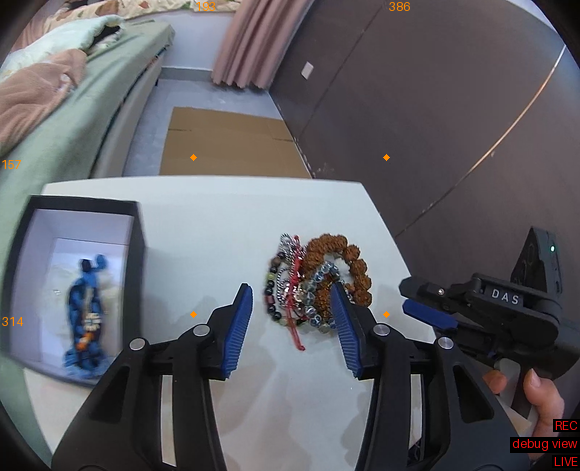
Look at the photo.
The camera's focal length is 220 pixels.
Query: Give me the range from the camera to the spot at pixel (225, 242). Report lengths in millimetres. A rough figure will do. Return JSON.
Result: {"answer_mm": 198}
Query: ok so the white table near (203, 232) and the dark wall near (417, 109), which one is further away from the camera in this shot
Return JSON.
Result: {"answer": "dark wall"}
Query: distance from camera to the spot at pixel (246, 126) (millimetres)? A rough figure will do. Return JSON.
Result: {"answer_mm": 1109}
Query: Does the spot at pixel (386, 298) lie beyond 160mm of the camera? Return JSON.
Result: {"answer": true}
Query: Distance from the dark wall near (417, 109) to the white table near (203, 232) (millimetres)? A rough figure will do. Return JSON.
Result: {"answer_mm": 721}
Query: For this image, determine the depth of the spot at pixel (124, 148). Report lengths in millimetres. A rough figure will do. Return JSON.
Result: {"answer_mm": 525}
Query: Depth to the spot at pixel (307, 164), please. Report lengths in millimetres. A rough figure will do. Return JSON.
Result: {"answer_mm": 1101}
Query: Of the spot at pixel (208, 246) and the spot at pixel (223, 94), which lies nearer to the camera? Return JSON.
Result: {"answer": "spot at pixel (208, 246)"}
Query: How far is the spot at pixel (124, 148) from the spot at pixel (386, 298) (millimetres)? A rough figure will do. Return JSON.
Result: {"answer_mm": 781}
